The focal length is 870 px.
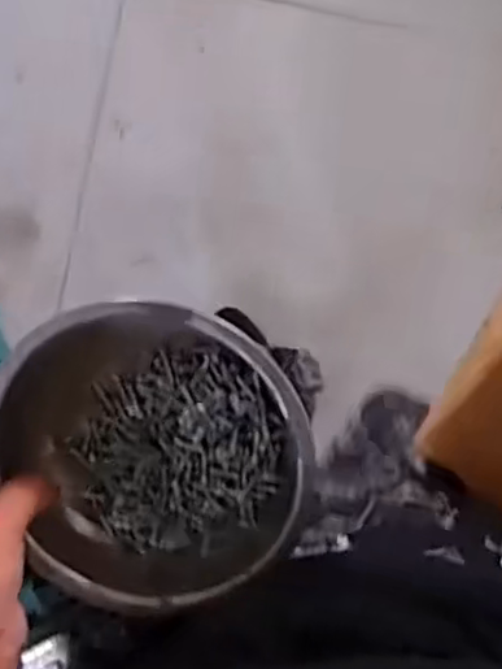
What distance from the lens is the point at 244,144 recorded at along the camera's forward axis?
1.432 m

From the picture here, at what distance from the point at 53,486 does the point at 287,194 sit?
1.029m

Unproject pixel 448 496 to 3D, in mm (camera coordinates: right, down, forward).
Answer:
(140, 115, 625)

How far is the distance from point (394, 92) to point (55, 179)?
0.581 m

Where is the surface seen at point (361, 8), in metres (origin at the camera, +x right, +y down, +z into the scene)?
(0.180, -0.533, 1.440)

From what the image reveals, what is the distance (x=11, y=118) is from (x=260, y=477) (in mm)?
1122

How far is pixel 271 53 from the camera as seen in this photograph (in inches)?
55.21

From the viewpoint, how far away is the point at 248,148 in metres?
1.436

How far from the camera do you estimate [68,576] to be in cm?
49.7

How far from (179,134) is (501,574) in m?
1.045

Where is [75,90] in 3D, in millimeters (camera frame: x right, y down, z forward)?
(-289, -402, 1428)

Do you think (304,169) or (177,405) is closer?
(177,405)

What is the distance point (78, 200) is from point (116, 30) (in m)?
0.280

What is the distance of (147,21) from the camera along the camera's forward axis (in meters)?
1.392

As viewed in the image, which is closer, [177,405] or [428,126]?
[177,405]

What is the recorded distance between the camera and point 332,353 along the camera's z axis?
4.897 feet

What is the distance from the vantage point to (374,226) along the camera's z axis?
4.875 feet

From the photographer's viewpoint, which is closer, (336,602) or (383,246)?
(336,602)

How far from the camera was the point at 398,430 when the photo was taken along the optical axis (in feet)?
2.527

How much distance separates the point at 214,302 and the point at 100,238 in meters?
0.218

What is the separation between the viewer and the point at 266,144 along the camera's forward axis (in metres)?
1.441
